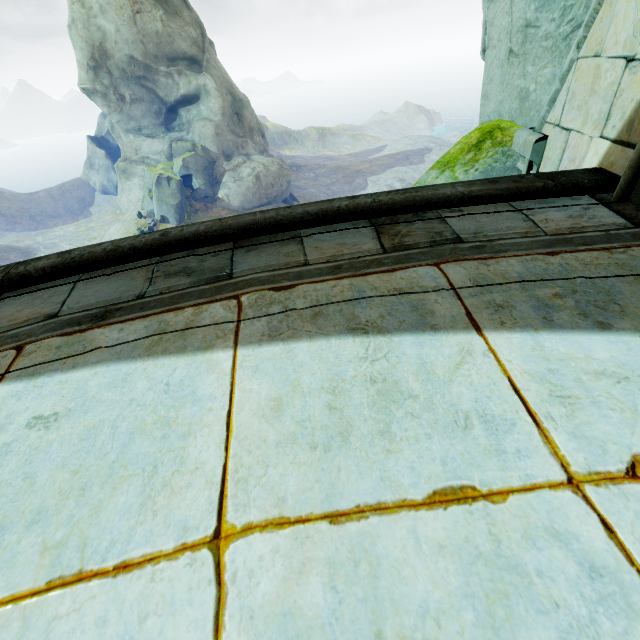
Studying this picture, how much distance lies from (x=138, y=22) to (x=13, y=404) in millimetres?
42876

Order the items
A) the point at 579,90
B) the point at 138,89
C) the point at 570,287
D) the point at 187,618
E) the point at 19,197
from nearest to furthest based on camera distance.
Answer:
1. the point at 187,618
2. the point at 570,287
3. the point at 579,90
4. the point at 138,89
5. the point at 19,197

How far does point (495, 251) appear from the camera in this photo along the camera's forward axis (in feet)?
5.26

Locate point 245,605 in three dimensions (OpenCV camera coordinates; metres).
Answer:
(-0.15, 0.58, 0.65)

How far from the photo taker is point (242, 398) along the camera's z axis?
1.07 meters

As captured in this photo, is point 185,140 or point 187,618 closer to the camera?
point 187,618

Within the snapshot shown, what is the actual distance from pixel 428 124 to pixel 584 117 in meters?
93.9

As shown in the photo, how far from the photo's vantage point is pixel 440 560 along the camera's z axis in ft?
2.17

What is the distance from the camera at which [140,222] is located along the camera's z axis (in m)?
29.1

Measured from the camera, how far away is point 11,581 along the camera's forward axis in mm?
731

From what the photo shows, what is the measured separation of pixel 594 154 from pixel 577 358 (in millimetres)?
1995

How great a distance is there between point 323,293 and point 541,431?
96 cm

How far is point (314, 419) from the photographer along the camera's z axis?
0.97 metres

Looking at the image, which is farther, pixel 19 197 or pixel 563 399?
pixel 19 197

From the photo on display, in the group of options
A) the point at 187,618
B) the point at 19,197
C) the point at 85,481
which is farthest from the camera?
the point at 19,197

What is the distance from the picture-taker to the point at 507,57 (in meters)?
3.69

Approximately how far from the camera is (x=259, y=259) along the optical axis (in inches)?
73.6

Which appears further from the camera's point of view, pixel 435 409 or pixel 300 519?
pixel 435 409

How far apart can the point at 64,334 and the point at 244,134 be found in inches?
1590

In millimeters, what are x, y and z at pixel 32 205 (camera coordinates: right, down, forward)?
(-43602, -17365, 48531)

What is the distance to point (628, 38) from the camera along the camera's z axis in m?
1.87

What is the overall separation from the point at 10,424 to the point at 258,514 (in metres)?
0.98

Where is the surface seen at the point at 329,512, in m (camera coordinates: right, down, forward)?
(0.02, 0.46, 0.76)
